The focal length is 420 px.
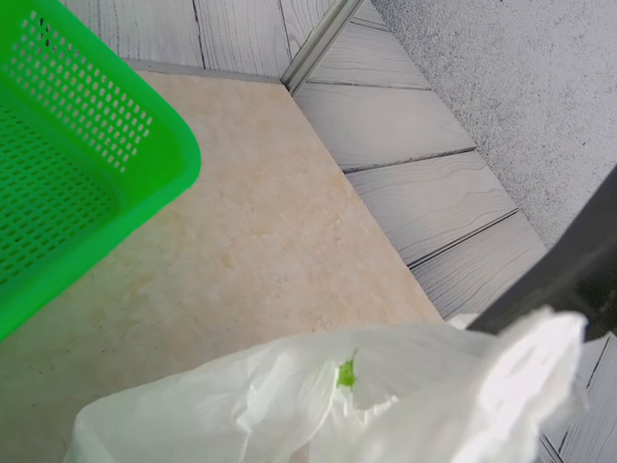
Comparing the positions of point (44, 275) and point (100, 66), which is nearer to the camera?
point (44, 275)

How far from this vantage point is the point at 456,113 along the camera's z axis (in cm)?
75.2

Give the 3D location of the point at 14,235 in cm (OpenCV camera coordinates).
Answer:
(-23.7, 0.4, 38.1)

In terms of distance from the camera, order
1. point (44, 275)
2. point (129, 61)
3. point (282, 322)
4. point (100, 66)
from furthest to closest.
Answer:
1. point (129, 61)
2. point (282, 322)
3. point (100, 66)
4. point (44, 275)

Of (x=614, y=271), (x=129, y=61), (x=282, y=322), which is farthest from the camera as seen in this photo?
(x=129, y=61)

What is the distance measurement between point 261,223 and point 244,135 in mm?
156

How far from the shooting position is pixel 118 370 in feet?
1.210

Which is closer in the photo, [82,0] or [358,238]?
[82,0]

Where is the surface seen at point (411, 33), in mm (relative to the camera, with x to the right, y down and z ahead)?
(192, -334, 761)

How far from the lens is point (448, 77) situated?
74.4cm

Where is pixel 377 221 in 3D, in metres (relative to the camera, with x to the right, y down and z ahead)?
(0.136, -0.016, 0.790)

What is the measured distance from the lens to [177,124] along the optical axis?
1.425 feet

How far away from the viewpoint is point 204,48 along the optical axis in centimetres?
68.0

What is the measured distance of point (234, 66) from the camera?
0.747 m

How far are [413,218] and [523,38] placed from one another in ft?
1.086

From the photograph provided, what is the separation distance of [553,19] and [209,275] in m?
0.619

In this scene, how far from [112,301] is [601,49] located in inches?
28.29

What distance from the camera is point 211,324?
0.441 metres

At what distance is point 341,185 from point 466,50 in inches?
12.13

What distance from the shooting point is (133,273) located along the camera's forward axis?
424 mm

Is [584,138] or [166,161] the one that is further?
[584,138]

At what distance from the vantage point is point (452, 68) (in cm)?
73.5

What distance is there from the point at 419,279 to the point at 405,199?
14.2cm
